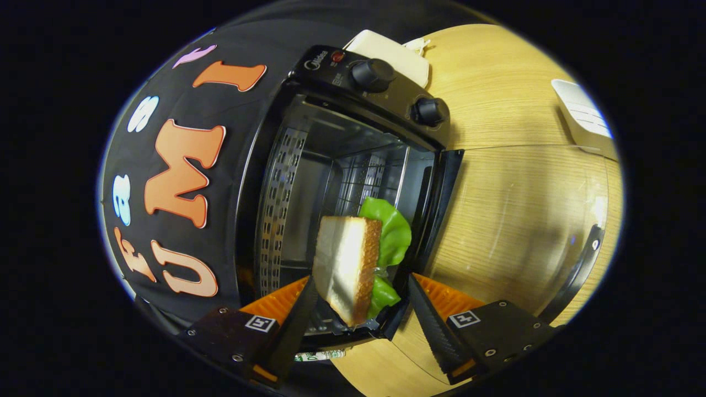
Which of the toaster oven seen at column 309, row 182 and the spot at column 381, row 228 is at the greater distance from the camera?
toaster oven seen at column 309, row 182
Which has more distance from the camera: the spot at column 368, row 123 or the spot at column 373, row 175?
spot at column 373, row 175
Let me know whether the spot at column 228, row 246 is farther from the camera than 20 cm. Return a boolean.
true
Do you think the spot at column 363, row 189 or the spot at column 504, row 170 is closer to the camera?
spot at column 504, row 170
